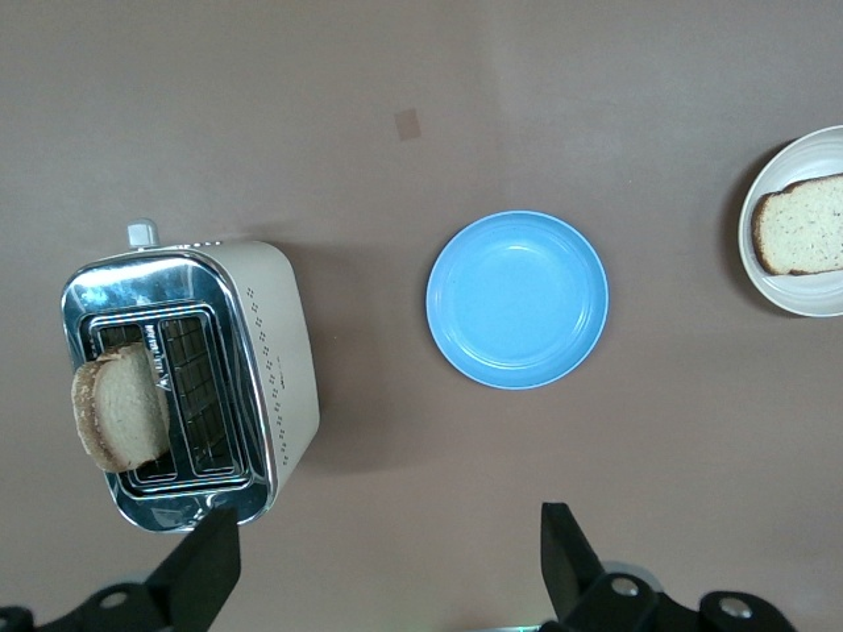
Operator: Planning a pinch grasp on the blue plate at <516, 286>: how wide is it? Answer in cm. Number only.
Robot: 19.8
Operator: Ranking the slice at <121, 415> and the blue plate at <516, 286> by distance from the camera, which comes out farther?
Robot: blue plate
